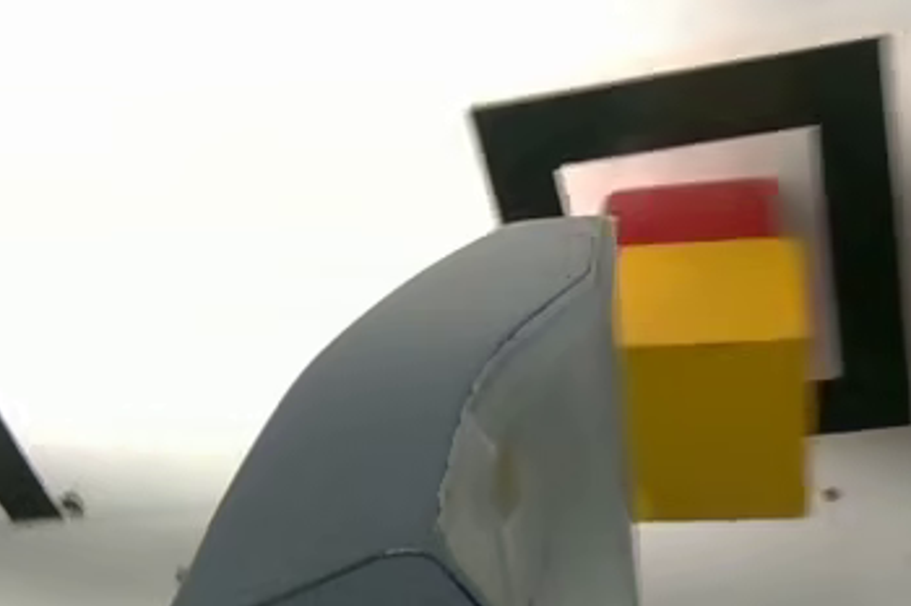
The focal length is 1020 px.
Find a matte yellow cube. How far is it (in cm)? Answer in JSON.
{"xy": [711, 313], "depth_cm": 18.5}
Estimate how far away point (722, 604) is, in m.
0.315
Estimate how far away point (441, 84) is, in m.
0.240
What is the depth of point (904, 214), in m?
0.244
